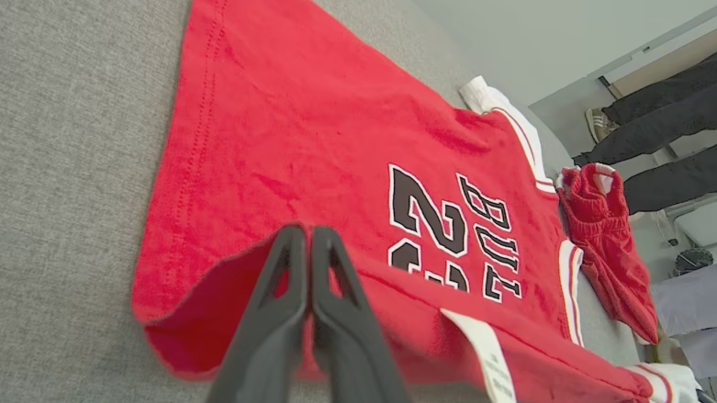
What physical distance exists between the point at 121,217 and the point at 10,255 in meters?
0.04

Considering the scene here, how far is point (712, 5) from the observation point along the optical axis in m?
0.81

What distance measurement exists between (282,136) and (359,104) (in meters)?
0.07

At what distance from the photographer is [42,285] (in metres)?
0.13

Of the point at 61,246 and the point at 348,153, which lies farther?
the point at 348,153

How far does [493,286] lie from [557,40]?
698 millimetres

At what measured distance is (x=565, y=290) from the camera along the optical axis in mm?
397

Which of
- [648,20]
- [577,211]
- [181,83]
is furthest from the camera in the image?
[648,20]

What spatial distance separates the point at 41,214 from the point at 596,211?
0.48 metres

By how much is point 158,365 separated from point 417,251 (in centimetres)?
16.4

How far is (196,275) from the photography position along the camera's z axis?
170 millimetres

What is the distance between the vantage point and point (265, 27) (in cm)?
24.4

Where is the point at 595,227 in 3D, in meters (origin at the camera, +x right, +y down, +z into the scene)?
(0.231, 0.026, 0.474)

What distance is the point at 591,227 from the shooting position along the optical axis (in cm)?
47.4

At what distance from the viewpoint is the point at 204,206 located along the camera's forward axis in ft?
0.59

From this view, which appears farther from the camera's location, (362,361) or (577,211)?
(577,211)

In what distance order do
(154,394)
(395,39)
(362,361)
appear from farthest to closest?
(395,39)
(154,394)
(362,361)

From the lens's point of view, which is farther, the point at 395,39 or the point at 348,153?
the point at 395,39

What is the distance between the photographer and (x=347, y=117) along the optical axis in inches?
10.60

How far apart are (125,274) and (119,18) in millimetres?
110

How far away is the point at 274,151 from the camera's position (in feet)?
0.71

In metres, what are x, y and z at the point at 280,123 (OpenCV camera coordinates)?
(-0.040, -0.040, 0.227)

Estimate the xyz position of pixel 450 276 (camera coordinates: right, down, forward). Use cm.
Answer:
(5.7, 4.8, 29.3)
